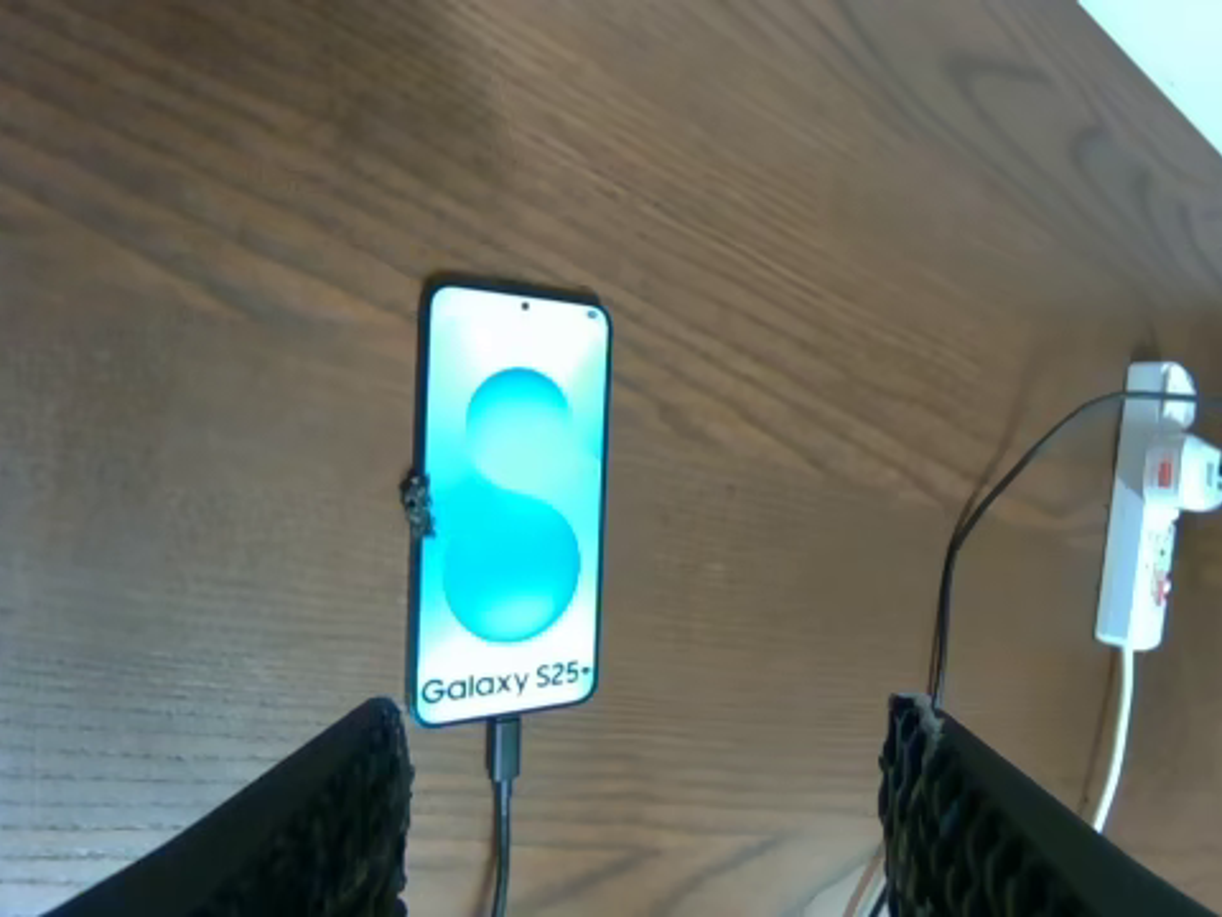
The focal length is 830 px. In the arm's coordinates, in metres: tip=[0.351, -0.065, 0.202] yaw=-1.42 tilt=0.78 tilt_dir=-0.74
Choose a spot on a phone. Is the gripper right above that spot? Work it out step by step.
Phone: pixel (515, 340)
Going straight down, the gripper lands at: (255, 563)
Error right in the picture ≈ 0.084 m
Error up in the picture ≈ 0.077 m
Picture right, in the arm's axes = (cos(yaw), sin(yaw)) = (cos(-1.42), sin(-1.42)) = (0.150, -0.989)
Picture up, in the arm's axes = (-sin(yaw), cos(yaw)) = (0.989, 0.150)
Move = error right × picture right + error up × picture up = 0.084 × (0.150, -0.989) + 0.077 × (0.989, 0.150) = (0.089, -0.072) m
Target = tip + move = (0.351, -0.065) + (0.089, -0.072) = (0.440, -0.137) m
Distance to move = √(0.089² + (-0.072)²) = 0.114 m
Lined up (within 0.02 m)? 0.114 ≥ 0.02, so no
